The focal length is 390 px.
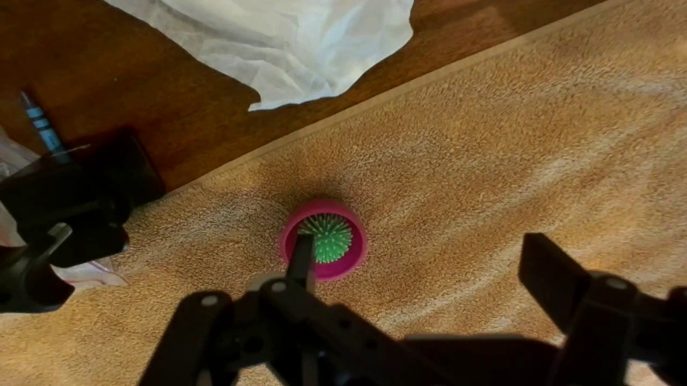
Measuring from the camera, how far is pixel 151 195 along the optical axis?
27.4 centimetres

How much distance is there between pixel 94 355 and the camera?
0.336 metres

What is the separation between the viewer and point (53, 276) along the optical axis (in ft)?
0.579

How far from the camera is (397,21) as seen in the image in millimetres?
207

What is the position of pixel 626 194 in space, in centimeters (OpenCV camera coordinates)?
(22.1, -0.1, 31.1)

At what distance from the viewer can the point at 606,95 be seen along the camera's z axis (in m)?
0.273

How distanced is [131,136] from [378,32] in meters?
0.170

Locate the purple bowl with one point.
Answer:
(322, 206)

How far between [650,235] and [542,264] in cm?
26.3

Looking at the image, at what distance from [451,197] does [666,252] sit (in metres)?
0.207

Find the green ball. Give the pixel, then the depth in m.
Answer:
(334, 239), 0.267 m

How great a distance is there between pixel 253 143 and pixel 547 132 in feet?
0.683

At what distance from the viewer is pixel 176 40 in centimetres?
22.2

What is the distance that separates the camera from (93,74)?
0.795 feet

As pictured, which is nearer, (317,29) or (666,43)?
(317,29)

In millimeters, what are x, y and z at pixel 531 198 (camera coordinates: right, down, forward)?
(143, 2, 305)

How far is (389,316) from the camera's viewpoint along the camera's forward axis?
34.7 centimetres

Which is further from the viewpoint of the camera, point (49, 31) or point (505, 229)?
point (505, 229)

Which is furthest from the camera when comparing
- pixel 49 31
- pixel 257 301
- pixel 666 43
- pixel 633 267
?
pixel 633 267
